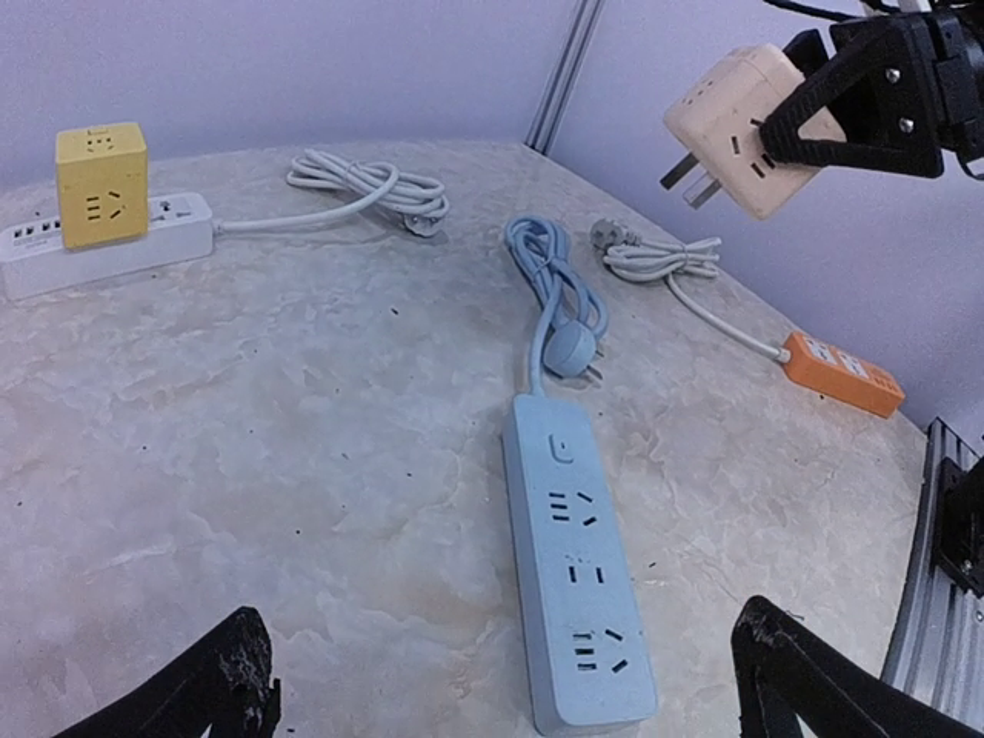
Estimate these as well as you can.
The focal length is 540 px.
(1) Were the plug near x=738, y=131 and the strip near x=583, y=577 swapped, would the camera then see the strip near x=583, y=577 to the left or right of the plug near x=738, y=131?
Solution: Right.
(2) If detections are sorted by top-left-origin y in descending order, which comes first, the strip near x=583, y=577 or the plug near x=738, y=131?
Solution: The strip.
(3) With the camera's leftward direction counted as positive, is the sideways correction the gripper needs to line up with the plug near x=738, y=131 positive or negative?
Solution: Negative.
